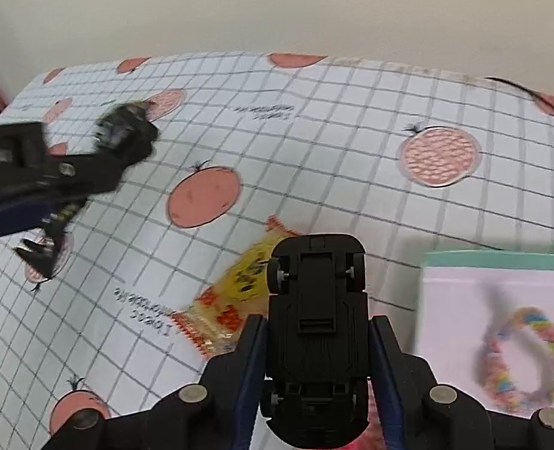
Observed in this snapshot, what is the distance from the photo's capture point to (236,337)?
0.671 ft

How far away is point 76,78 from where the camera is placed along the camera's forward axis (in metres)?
0.570

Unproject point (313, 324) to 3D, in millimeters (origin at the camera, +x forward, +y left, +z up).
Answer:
(115, -11, -32)

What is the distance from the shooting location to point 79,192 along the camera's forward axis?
0.486 ft

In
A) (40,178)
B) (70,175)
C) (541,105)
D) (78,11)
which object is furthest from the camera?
(78,11)

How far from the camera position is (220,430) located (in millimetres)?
72

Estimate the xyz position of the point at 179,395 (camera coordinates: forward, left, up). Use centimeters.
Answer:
(7.8, 2.3, -3.9)

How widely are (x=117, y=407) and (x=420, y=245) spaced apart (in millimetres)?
239

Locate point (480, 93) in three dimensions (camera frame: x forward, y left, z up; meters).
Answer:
(0.297, -0.191, 0.127)

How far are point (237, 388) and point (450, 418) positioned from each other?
0.164 feet

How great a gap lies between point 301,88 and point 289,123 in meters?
0.055

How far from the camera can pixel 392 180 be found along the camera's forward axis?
26.8cm

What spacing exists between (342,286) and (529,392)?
0.146 metres

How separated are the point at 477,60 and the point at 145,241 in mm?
387

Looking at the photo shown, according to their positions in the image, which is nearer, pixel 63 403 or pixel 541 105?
pixel 63 403

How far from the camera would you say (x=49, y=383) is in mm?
245

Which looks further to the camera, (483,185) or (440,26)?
(440,26)

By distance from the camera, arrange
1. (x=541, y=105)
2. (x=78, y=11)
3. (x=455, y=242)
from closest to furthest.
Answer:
(x=455, y=242) < (x=541, y=105) < (x=78, y=11)

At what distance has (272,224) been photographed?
0.895ft

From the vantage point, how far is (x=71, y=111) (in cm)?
49.5

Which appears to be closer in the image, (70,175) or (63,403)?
(70,175)

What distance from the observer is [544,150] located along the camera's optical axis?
0.246 metres

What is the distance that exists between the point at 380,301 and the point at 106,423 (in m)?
0.181
